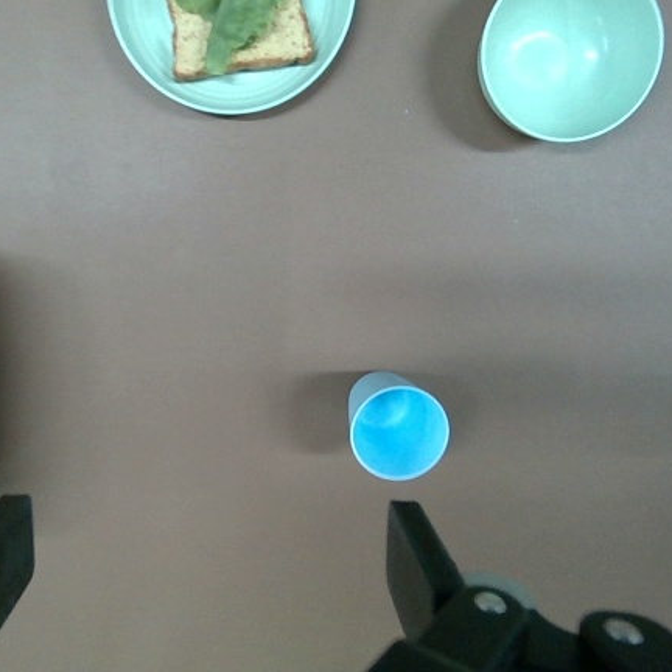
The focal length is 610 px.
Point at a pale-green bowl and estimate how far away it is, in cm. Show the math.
Location: (571, 45)
Edge pixels: (479, 47), (663, 47)
Size in the image = 663 - 479 = 184 px
True size ≈ 13.7 cm
Depth = focal length × true size / size in the image = 610 × 13.7 / 184 = 45.4 cm
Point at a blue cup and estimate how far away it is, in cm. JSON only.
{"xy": [397, 422], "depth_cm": 54.9}
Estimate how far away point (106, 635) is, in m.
0.601
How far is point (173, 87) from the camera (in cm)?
50.4
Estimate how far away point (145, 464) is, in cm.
57.1
